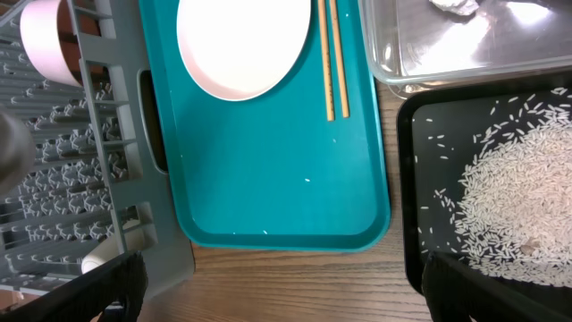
The approach depth from the fingertips to the large white plate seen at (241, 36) is about 0.31 metres.
From the end effector fingertips to the black tray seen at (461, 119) it is 0.25 metres.
The side of the gripper that the large white plate is on is the left.
From the hand camera's perspective, the large white plate is offset from the gripper centerline by 0.06 metres up.
